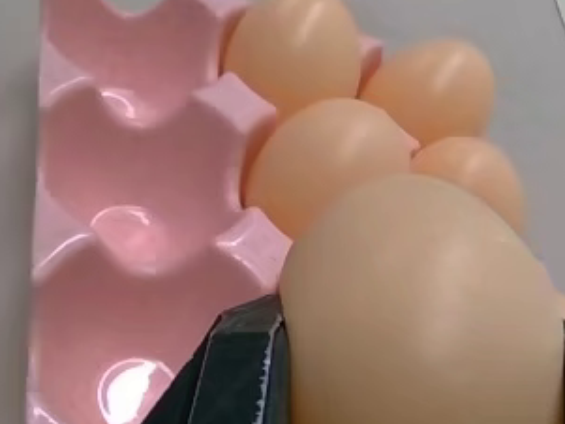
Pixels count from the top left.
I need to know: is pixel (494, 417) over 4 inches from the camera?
no
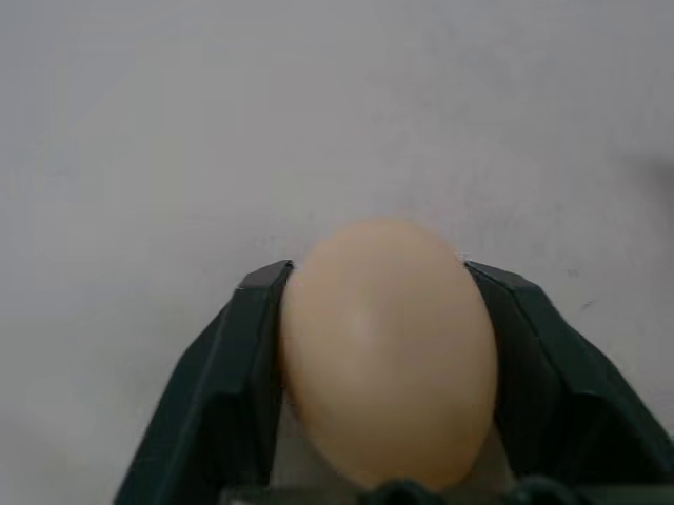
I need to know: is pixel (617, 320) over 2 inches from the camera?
yes
